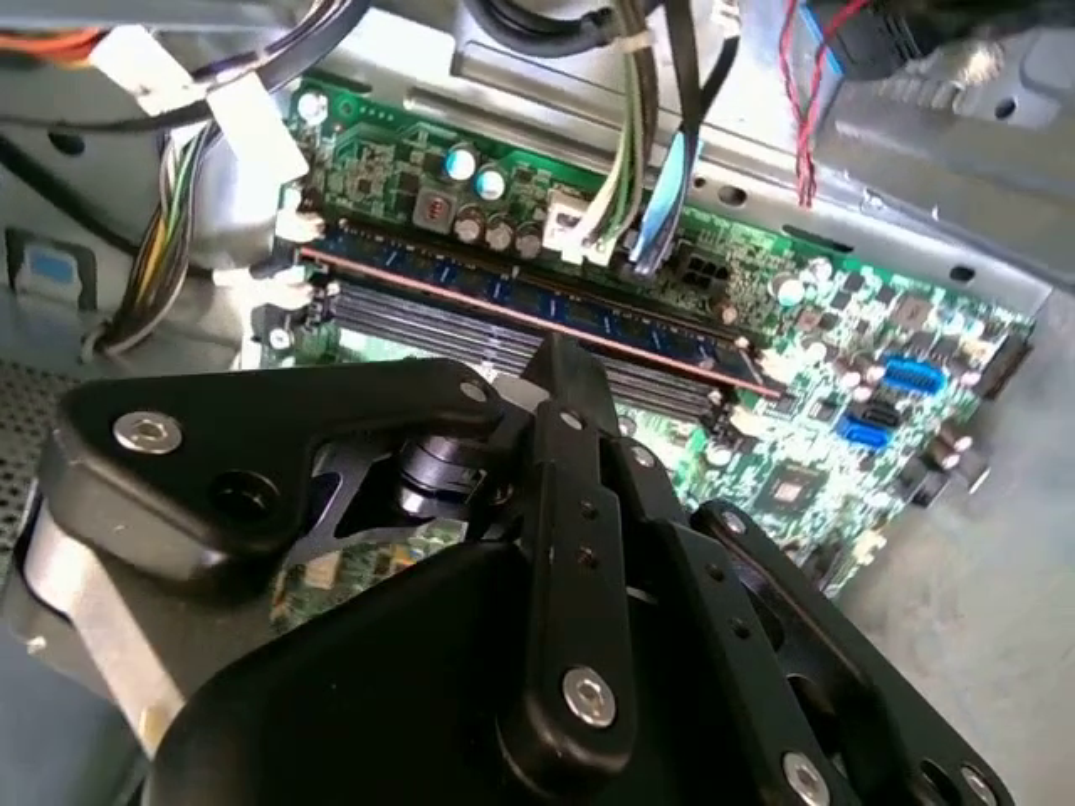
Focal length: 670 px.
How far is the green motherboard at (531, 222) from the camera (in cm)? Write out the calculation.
Physical size ≈ 25.0 cm
Opposite edges: (301, 87), (957, 473)
Apparent size = √((957 - 301)² + (473 - 87)²) = 761 px
Distance = focal length · physical size / apparent size = 670 · 25.0 / 761 = 22.0 cm
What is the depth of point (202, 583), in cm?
6.5
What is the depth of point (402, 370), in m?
0.106
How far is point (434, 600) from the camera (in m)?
0.075
